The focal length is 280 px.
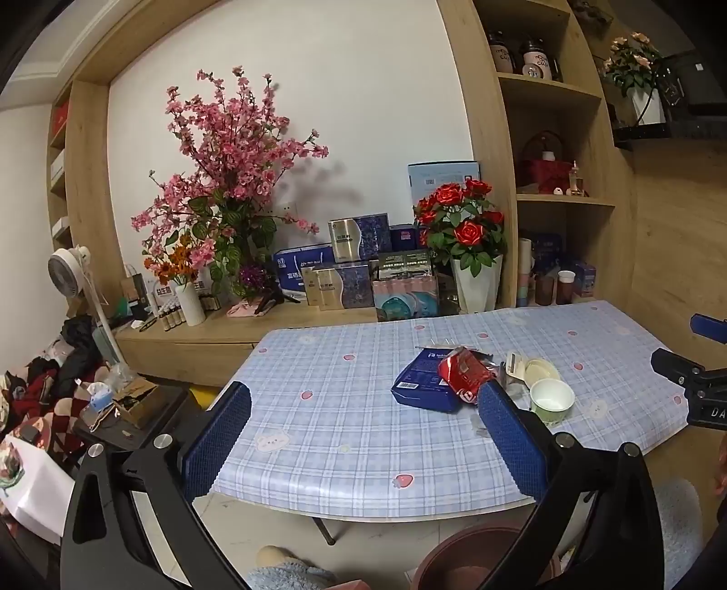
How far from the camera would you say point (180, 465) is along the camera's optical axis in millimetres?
60

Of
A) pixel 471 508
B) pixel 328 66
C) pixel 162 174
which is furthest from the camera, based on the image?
pixel 162 174

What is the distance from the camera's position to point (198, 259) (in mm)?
739

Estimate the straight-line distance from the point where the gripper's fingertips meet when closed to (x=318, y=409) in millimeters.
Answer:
437

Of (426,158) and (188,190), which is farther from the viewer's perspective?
(426,158)

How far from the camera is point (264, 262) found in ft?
3.634

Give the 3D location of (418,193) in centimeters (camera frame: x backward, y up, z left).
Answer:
(-97.7, 40.5, -21.4)

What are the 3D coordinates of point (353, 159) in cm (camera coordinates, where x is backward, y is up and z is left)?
(-103.3, 57.8, 3.4)

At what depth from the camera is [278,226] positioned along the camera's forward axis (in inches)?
46.93

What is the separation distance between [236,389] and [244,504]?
990 mm

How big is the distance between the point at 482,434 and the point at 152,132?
1951mm

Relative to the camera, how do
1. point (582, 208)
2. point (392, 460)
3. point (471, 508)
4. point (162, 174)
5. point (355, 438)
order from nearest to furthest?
point (471, 508)
point (392, 460)
point (355, 438)
point (582, 208)
point (162, 174)

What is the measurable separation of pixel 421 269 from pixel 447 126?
1.999 ft

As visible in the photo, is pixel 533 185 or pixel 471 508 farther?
pixel 533 185

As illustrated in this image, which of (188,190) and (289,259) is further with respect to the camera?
(289,259)

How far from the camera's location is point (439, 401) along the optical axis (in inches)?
17.49

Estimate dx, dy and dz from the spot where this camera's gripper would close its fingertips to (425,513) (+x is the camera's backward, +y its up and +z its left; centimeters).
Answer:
(-17.1, -26.0, -8.9)

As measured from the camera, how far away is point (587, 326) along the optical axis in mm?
612

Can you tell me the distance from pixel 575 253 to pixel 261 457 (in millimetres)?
1274

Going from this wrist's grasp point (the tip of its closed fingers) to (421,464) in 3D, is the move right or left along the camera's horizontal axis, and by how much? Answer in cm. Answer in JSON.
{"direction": "right", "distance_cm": 9.2}

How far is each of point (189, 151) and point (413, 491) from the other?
3.654 feet

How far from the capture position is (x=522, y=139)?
83.6 centimetres

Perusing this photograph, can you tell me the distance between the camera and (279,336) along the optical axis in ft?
2.773

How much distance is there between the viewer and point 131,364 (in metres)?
1.184

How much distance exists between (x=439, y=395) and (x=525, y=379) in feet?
0.634

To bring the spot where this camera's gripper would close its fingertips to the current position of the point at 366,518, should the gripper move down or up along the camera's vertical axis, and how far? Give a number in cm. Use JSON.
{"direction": "down", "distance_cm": 27.7}

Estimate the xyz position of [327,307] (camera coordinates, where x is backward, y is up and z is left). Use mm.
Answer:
(-1068, -23, 131)
